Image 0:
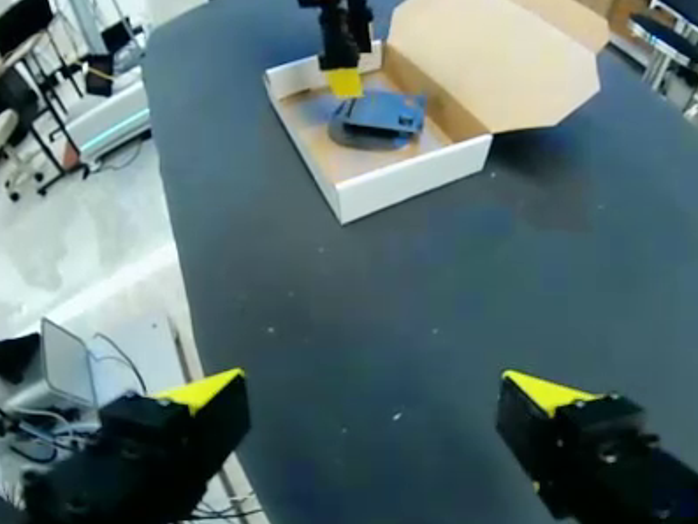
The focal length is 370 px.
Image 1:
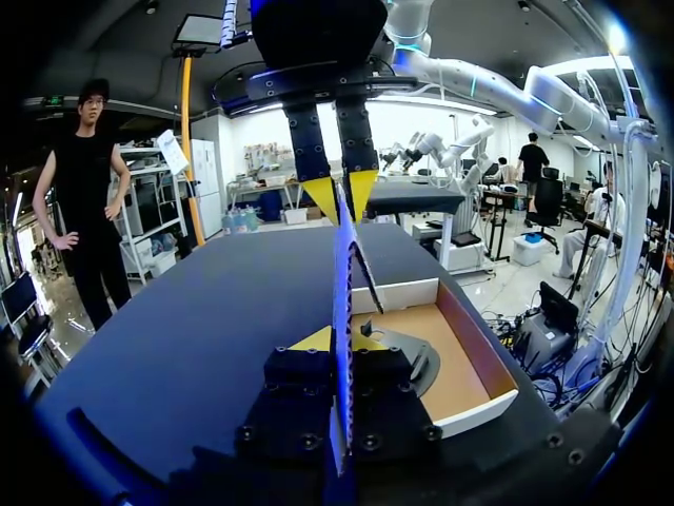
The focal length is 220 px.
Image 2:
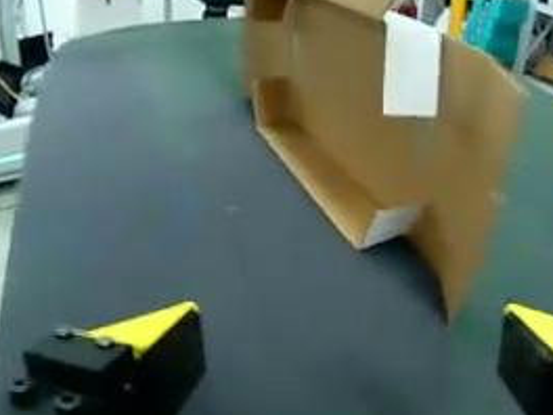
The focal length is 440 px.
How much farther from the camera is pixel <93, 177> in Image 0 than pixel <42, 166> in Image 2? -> 114.3 centimeters
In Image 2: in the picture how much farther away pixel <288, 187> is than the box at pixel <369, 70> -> Roughly 5.4 centimeters
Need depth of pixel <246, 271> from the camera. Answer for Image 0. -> Roughly 27.7 centimeters
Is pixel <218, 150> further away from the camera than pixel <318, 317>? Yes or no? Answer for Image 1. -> Yes
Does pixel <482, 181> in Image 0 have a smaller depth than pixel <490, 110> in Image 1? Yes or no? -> Yes
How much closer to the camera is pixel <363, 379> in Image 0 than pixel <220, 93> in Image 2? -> 26.5 centimeters
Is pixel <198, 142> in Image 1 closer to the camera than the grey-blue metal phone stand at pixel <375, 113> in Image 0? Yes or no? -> No
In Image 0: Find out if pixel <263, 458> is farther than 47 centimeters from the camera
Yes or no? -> No
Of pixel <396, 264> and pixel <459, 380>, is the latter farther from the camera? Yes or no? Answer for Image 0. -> No
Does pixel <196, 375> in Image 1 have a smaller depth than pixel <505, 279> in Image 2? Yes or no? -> Yes
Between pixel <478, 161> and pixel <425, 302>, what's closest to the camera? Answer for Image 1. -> Pixel <425, 302>
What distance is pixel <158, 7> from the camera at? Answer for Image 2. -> Roughly 271.6 centimeters
